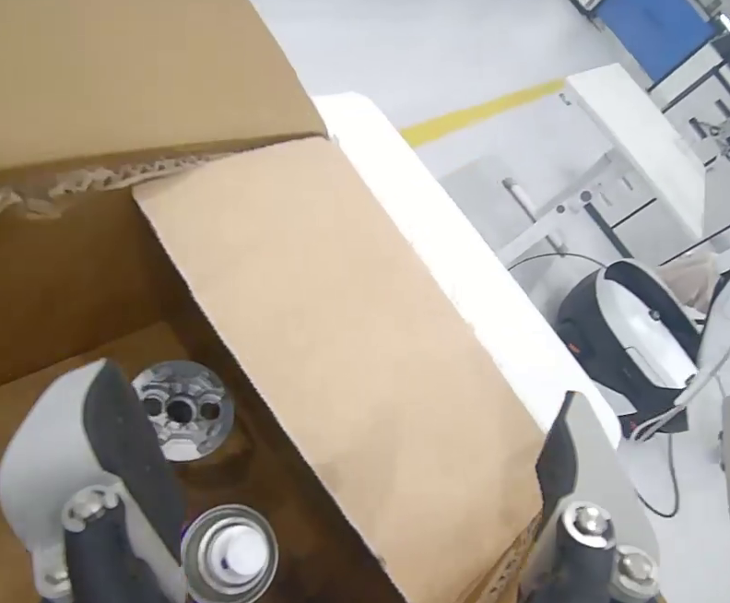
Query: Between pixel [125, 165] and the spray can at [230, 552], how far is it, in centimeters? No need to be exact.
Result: roughly 16 centimeters
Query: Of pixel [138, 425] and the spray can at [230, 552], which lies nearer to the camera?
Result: pixel [138, 425]
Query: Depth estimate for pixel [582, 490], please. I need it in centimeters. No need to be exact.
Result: roughly 8 centimeters
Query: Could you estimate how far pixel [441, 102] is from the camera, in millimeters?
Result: roughly 2470 millimeters
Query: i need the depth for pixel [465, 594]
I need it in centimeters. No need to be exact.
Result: roughly 17 centimeters
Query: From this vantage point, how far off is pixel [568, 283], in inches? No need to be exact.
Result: roughly 86 inches
